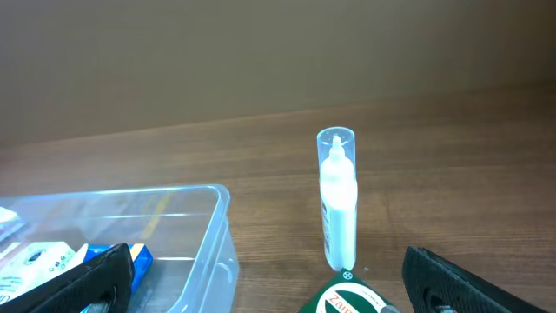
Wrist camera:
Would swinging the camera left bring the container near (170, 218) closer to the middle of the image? yes
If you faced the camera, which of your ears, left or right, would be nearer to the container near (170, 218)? right
